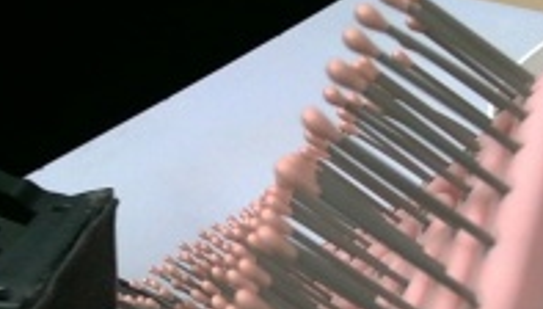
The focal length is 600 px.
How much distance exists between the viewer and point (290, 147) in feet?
1.348

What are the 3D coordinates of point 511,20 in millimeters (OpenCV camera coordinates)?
(176, -98, 454)

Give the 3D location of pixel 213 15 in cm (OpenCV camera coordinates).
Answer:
(-10.4, -24.8, 108.0)

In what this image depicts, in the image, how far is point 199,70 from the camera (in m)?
1.106

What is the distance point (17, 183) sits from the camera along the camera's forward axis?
18.5 centimetres

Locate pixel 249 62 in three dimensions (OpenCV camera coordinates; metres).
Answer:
(-0.020, -0.082, 0.540)

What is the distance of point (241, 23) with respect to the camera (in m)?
1.110

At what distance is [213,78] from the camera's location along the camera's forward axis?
53.7 cm

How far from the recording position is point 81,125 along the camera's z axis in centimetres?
103.8

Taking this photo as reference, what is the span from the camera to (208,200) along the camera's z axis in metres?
0.394

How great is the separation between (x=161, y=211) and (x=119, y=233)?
0.031 m

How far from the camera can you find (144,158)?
463 millimetres

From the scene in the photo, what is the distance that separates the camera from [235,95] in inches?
19.64
